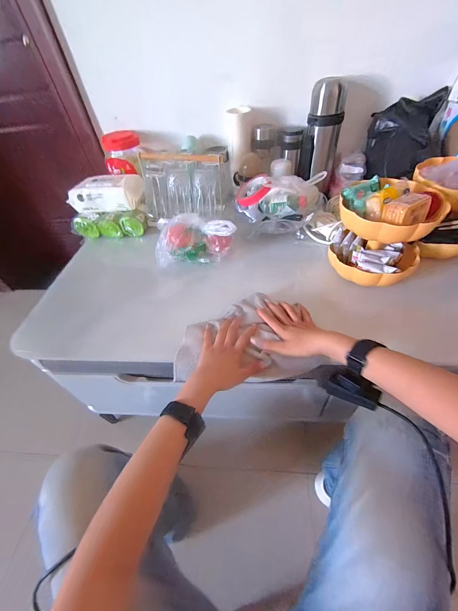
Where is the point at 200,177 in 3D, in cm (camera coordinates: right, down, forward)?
(-7.8, -34.5, 68.1)

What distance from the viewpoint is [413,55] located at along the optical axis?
2.204ft

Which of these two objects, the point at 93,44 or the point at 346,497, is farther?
the point at 93,44

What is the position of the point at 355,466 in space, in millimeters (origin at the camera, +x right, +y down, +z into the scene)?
(188, 238, 372)

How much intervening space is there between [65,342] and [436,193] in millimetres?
877

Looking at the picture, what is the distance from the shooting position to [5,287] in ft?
5.080

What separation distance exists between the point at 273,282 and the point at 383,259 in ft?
1.019

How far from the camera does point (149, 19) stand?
721mm

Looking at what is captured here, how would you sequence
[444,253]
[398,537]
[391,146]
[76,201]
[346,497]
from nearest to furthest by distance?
[398,537] < [346,497] < [444,253] < [391,146] < [76,201]

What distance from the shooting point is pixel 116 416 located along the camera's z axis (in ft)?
2.877

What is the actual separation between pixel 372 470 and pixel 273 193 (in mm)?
568

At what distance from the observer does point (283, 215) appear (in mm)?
611

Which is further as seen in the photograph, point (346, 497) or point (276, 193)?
point (276, 193)

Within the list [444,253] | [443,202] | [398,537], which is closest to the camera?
[398,537]

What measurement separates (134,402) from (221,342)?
54.8 cm

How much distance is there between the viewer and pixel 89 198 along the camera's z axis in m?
0.742

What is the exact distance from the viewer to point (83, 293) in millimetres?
681

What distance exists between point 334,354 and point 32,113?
1615mm

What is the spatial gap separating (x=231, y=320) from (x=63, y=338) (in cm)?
44.0

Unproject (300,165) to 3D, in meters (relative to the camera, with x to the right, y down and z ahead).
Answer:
(0.225, -0.442, 0.793)

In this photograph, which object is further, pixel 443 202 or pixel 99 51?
pixel 99 51

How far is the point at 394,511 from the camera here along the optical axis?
317mm

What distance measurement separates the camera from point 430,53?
65.6 cm
